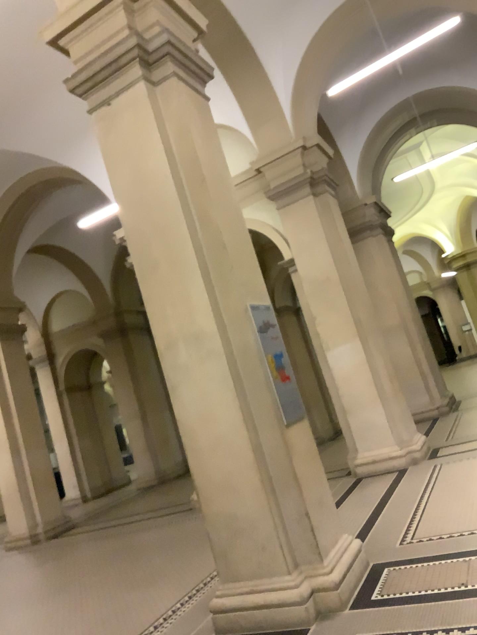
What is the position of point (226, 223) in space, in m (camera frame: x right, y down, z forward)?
(-0.08, -0.65, 3.97)

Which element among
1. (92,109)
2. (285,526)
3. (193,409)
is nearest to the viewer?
(285,526)

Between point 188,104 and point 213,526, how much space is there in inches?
123

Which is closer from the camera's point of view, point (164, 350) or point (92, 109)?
point (164, 350)

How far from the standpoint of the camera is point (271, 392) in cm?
372

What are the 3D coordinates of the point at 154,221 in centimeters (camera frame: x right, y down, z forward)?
(-61, -66, 392)

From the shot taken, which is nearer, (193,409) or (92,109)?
(193,409)

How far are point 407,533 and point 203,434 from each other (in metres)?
1.92

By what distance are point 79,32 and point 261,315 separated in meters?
2.69

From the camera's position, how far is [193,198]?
3.91 metres

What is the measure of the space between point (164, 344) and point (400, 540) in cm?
239

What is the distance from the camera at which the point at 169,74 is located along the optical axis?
4035 mm

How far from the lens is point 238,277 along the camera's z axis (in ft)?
12.9

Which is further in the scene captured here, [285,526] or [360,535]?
[360,535]

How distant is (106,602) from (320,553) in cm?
213

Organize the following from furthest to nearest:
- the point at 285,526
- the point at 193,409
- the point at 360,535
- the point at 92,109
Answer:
the point at 360,535
the point at 92,109
the point at 193,409
the point at 285,526

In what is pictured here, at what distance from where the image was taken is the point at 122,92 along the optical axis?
407cm

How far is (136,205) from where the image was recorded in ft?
13.1

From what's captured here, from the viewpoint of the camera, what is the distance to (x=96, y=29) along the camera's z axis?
165 inches

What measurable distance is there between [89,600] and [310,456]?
8.09 feet

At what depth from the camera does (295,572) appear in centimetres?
346

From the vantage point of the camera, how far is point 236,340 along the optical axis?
147 inches

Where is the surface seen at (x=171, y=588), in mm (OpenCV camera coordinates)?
(-567, 2393, 4605)
